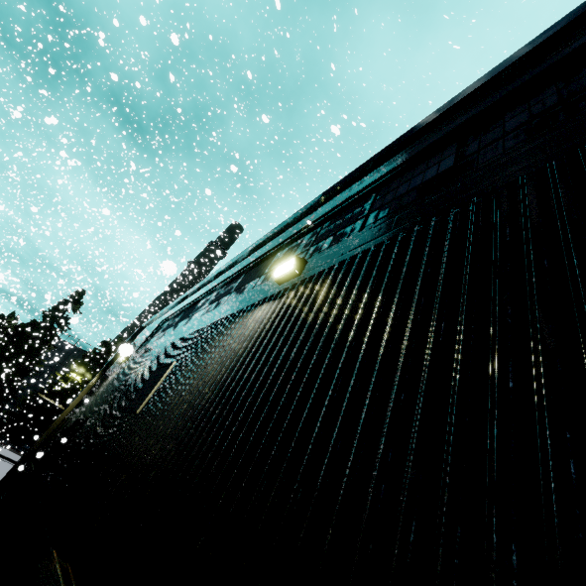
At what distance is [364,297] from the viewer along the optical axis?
259 centimetres

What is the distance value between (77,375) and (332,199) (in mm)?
47199

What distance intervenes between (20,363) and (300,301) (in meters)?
53.7

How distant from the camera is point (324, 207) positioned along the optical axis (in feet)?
19.3

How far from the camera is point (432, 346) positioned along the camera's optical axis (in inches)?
67.5

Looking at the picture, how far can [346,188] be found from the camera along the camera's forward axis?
565 cm

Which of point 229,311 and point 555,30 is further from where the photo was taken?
point 229,311

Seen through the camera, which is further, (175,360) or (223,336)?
(175,360)

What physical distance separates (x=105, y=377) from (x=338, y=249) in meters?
12.0

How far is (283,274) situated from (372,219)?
1.38 metres

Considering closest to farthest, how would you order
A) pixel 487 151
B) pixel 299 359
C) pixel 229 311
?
pixel 299 359
pixel 487 151
pixel 229 311

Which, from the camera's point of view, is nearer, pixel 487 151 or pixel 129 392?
pixel 487 151

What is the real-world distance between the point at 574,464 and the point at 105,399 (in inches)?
385

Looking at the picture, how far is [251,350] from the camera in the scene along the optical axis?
3.55 m

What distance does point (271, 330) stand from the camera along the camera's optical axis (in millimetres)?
3539

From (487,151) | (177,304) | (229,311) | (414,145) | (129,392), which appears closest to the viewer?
(487,151)

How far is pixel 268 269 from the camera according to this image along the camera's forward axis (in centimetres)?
633

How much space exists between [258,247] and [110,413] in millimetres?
4805

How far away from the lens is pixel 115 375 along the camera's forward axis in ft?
34.4

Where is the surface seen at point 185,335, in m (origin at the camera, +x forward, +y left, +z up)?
(6.77, 2.27, -0.90)

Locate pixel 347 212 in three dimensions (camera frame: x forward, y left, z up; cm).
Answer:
(515, -89, 131)

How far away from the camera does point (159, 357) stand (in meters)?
7.21

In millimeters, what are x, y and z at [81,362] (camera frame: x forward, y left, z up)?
(43122, 28422, -9312)
